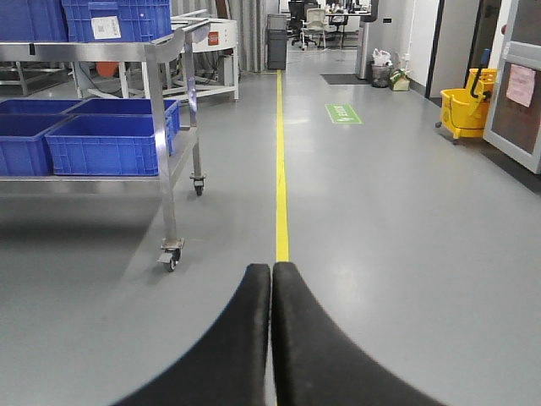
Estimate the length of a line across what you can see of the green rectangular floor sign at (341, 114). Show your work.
True span ≈ 28.5 cm
Endpoints: (328, 114), (357, 114)
Apparent span = 357 − 328 = 29 px
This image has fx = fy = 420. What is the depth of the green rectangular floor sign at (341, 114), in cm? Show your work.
Depth = focal length × true span / apparent span = 420 × 28.5 / 29 = 412.8 cm
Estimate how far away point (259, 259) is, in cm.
183.7
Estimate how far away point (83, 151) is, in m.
1.660
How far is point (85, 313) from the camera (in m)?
1.516
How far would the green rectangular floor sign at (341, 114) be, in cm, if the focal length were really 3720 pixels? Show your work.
Depth = focal length × true span / apparent span = 3720 × 28.5 / 29 = 3655.9 cm
